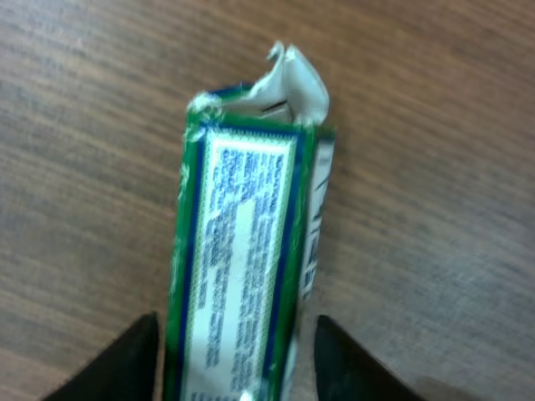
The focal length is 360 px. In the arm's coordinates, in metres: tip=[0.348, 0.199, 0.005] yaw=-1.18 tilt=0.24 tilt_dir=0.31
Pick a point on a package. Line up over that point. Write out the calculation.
Package: at (258, 152)
Where the gripper would land: (235, 332)
Error right in the picture ≈ 0.005 m
Error up in the picture ≈ 0.048 m
Picture right, in the arm's axes = (cos(yaw), sin(yaw)) = (cos(-1.18), sin(-1.18)) = (0.381, -0.925)
Picture up, in the arm's axes = (-sin(yaw), cos(yaw)) = (0.925, 0.381)
Move = error right · picture right + error up · picture up = 0.005 · (0.381, -0.925) + 0.048 · (0.925, 0.381) = (0.046, 0.014) m
Target = tip + move = (0.348, 0.199) + (0.046, 0.014) = (0.394, 0.213) m
Distance to move = √(0.046² + 0.014²) = 0.048 m
Lined up already (within 0.02 m)? 0.048 ≥ 0.02, so no
